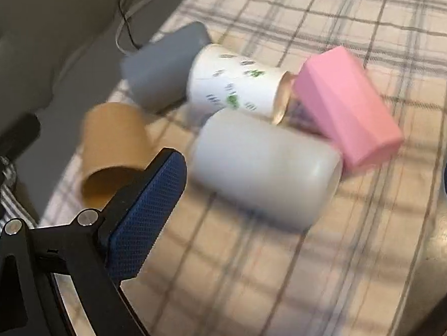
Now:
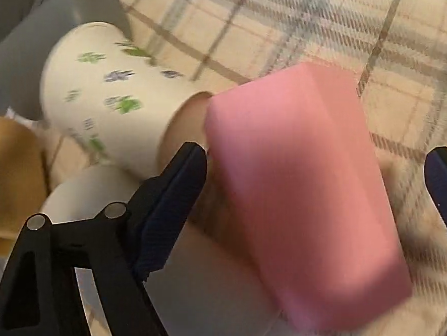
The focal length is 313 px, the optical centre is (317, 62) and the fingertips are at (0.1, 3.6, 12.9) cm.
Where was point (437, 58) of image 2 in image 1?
[398, 57]
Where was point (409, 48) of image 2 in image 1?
[383, 54]
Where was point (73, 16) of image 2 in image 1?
[199, 42]
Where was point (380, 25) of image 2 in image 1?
[367, 45]
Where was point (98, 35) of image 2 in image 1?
[223, 48]
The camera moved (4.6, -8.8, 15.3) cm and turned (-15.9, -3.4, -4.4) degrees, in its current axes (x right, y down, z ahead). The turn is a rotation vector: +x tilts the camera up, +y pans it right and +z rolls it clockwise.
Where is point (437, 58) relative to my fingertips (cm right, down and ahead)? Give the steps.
Match in image 1: (398, 57)
Lens distortion: small
Corrected for the turn = (398, 57) rotated by (15.9, 3.4, 4.4) degrees = (426, -26)
Parallax in y = -26 - 58 = -84 px
Pixels from centre = -26 - 62 = -88 px
Depth = (focal length * move down - pixels from centre * move ahead) / parallax = (313 * (-8.8) - (-88) * 15.3) / (-84) = (-2754.4 - (-1346.4)) / (-84) = -1408 / (-84) = 16.8 cm
Right of the camera ≈ 6.7 cm
Down from the camera ≈ -0.3 cm
Offset = (right, down, depth) - fingertips = (6.7, -0.3, 16.8) - (0.1, 3.6, 12.9) = (6.6, -3.9, 3.9) cm
Between the fingers? no
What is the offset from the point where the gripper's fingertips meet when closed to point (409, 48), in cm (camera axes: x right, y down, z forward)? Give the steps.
Match in image 1: (383, 54)
Lens distortion: small
Corrected for the turn = (383, 54) rotated by (15.9, 3.4, 4.4) degrees = (410, -30)
Parallax in y = -30 - 48 = -78 px
Pixels from centre = -30 - 62 = -92 px
Depth = (focal length * move down - pixels from centre * move ahead) / parallax = (313 * (-8.8) - (-92) * 15.3) / (-78) = (-2754.4 - (-1407.6)) / (-78) = -1346.8 / (-78) = 17.3 cm
Right of the camera = (x - centre x) * depth / focal length = (409 - 317) * 17.3 / 313 = 5.1 cm
Down from the camera = (y - centre y) * depth / focal length = (48 - 62) * 17.3 / 313 = -0.8 cm
Offset = (right, down, depth) - fingertips = (5.1, -0.8, 17.3) - (0.1, 3.6, 12.9) = (5.0, -4.4, 4.4) cm
Between the fingers? no
